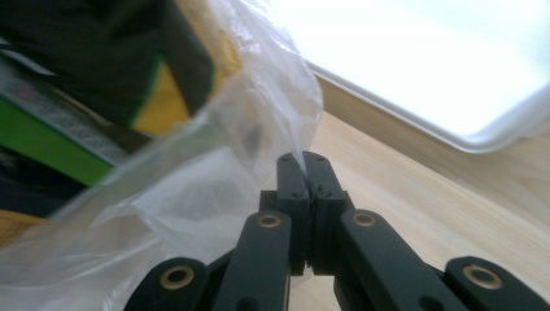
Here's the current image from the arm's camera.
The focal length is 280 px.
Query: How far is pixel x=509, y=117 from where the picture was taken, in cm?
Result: 19.3 centimetres
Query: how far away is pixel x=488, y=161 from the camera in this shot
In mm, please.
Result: 181 millimetres
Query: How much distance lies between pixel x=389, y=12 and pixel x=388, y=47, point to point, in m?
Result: 0.041 metres
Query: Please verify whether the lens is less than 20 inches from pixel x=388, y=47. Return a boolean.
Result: True
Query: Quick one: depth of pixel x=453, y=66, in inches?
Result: 8.4 inches
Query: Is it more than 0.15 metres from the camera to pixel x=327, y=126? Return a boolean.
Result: True
